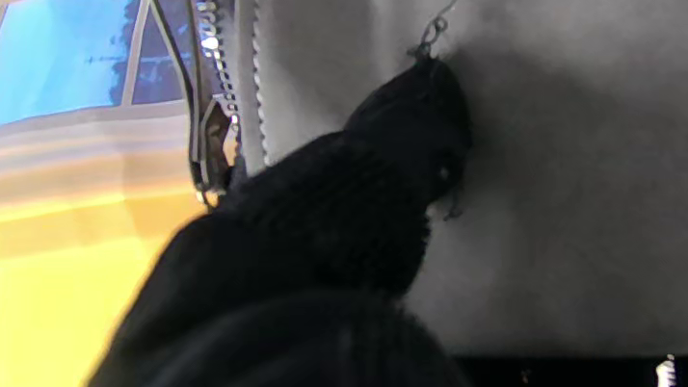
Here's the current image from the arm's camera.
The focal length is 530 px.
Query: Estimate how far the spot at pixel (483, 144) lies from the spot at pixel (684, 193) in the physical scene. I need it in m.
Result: I get 0.039 m.
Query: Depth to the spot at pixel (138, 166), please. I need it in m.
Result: Roughly 0.596 m.
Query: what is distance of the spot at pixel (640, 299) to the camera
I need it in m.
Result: Maybe 0.087 m.
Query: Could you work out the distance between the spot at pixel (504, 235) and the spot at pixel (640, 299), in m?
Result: Close to 0.026 m.
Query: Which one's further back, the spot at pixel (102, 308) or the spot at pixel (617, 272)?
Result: The spot at pixel (102, 308) is the more distant one.
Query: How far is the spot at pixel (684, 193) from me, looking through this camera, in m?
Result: Its depth is about 0.088 m.
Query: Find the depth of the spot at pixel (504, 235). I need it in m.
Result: Close to 0.100 m.
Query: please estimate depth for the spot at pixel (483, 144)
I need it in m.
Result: Roughly 0.107 m.
